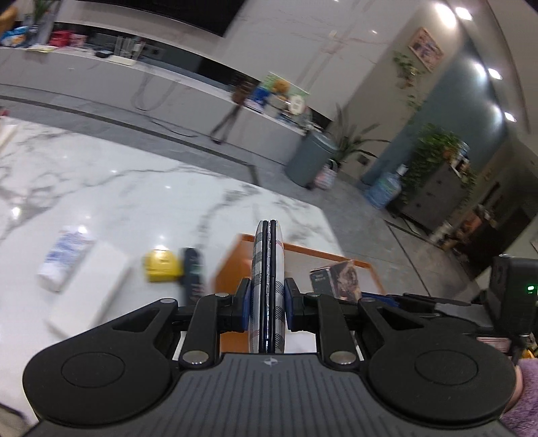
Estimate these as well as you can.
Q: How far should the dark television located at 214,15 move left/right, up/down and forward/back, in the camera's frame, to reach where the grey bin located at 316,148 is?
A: 704 millimeters right, 829 millimeters down, 525 millimeters forward
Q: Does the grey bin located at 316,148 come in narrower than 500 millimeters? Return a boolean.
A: true
